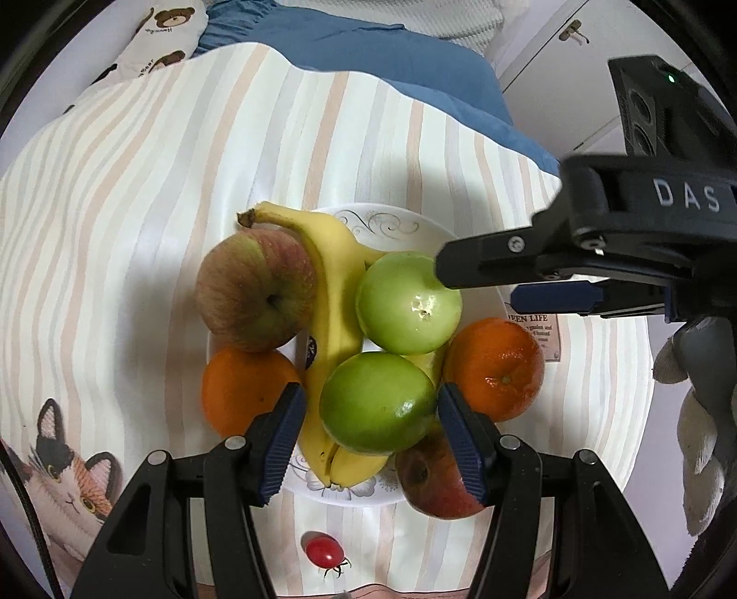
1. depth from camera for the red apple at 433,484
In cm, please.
Roughly 11.9 cm.
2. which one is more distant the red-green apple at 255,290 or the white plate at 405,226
The white plate is further away.
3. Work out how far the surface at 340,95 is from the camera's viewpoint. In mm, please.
Roughly 182 mm from the viewpoint.
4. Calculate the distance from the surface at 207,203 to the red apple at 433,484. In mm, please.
Around 208 mm, point to point.
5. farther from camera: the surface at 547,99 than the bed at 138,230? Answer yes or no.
Yes.
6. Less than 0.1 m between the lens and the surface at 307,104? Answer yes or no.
No.
